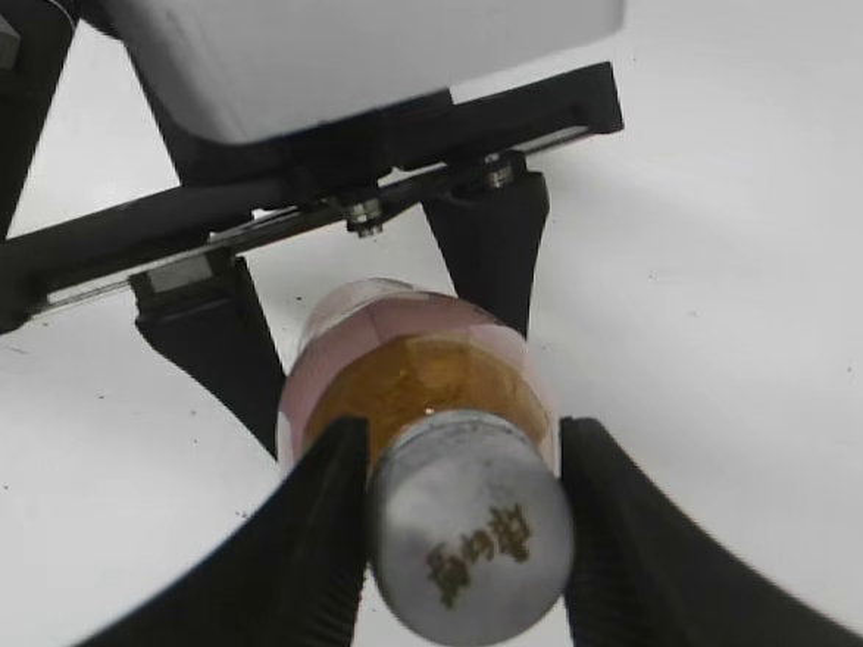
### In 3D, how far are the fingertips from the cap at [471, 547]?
2.5 cm.

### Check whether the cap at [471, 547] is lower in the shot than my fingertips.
Yes.

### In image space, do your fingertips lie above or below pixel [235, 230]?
Below.

